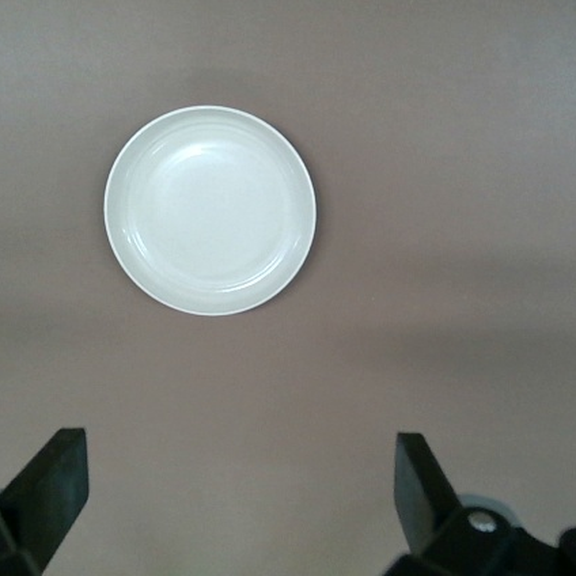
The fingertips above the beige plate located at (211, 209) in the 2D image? No.
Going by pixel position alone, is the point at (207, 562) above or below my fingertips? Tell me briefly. In the 2D image, the point at (207, 562) is below the fingertips.
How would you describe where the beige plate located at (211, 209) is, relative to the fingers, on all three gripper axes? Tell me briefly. About 0.053m to the left, 0.060m up and 0.359m forward.
